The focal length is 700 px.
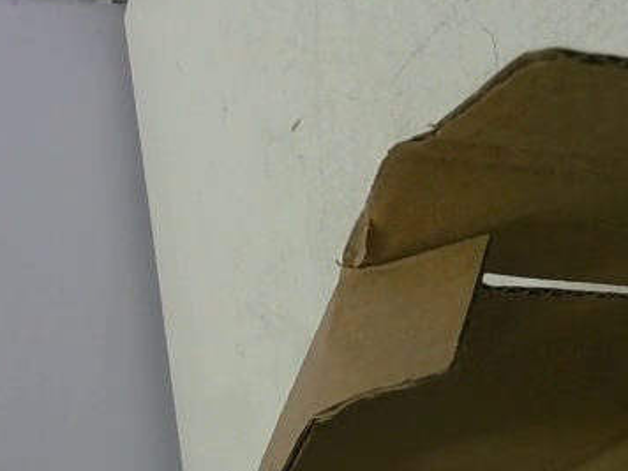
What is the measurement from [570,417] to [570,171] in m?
0.08

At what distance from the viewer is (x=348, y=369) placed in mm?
100

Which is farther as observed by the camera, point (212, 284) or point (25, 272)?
point (25, 272)

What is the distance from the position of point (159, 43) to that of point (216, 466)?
38.7cm

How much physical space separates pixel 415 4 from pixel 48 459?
0.58 metres

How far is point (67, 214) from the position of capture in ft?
2.40

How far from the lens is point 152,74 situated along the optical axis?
0.70 meters

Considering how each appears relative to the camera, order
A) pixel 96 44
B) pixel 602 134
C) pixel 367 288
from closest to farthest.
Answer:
1. pixel 602 134
2. pixel 367 288
3. pixel 96 44

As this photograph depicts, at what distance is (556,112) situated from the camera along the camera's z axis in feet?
0.26

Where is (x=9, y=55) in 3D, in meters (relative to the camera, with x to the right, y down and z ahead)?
(-0.345, -0.204, 0.762)

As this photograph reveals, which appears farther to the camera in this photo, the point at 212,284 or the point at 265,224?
the point at 212,284

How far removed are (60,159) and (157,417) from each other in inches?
11.73

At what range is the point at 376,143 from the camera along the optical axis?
0.911 ft

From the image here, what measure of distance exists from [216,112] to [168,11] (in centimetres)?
17.3

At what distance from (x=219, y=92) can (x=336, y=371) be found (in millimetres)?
399

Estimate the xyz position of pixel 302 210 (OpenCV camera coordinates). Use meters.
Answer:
(-0.006, -0.013, 0.352)

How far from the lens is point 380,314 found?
100 mm

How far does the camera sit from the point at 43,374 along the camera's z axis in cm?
67.5

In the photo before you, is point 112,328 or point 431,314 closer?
point 431,314

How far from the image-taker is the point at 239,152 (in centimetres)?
44.2

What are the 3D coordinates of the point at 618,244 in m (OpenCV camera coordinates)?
(0.044, 0.001, 0.103)

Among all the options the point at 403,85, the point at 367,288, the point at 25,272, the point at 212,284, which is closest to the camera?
the point at 367,288

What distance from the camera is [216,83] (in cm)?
48.4
